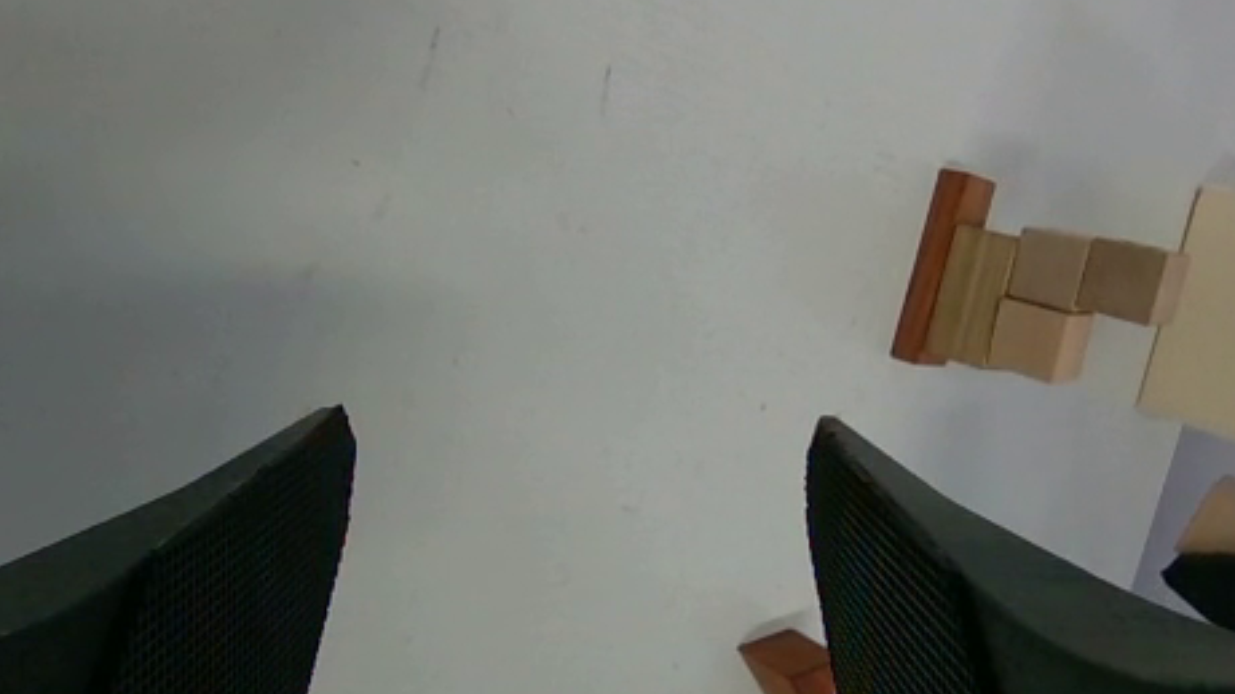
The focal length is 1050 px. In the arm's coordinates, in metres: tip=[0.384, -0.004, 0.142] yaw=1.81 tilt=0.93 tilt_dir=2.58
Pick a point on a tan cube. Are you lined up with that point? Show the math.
Tan cube: pixel (1035, 341)
Where the gripper would land, going straight down: (190, 258)
Error right in the image ≈ 0.324 m
Error up in the image ≈ -0.077 m
Image right, in the arm's axes = (cos(yaw), sin(yaw)) = (cos(1.81), sin(1.81)) = (-0.237, 0.972)
Image up, in the arm's axes = (-sin(yaw), cos(yaw)) = (-0.972, -0.237)
Move = error right * image right + error up * image up = 0.324 * (-0.237, 0.972) + (-0.077) * (-0.972, -0.237) = (-0.002, 0.333) m
Target = tip + move = (0.384, -0.004) + (-0.002, 0.333) = (0.382, 0.329) m
Length of the move = sqrt((-0.002)^2 + 0.333^2) = 0.333 m
Lined up (within 0.02 m)? 0.333 >= 0.02, so no
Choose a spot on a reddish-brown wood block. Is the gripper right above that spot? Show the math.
Reddish-brown wood block: pixel (791, 663)
Where the gripper would land, going straight down: (190, 258)
Error right in the image ≈ 0.235 m
Error up in the image ≈ -0.216 m
Image right, in the arm's axes = (cos(yaw), sin(yaw)) = (cos(1.81), sin(1.81)) = (-0.237, 0.972)
Image up, in the arm's axes = (-sin(yaw), cos(yaw)) = (-0.972, -0.237)
Move = error right * image right + error up * image up = 0.235 * (-0.237, 0.972) + (-0.216) * (-0.972, -0.237) = (0.154, 0.280) m
Target = tip + move = (0.384, -0.004) + (0.154, 0.280) = (0.538, 0.276) m
Length of the move = sqrt(0.154^2 + 0.280^2) = 0.320 m
Lined up (within 0.02 m)? 0.320 >= 0.02, so no
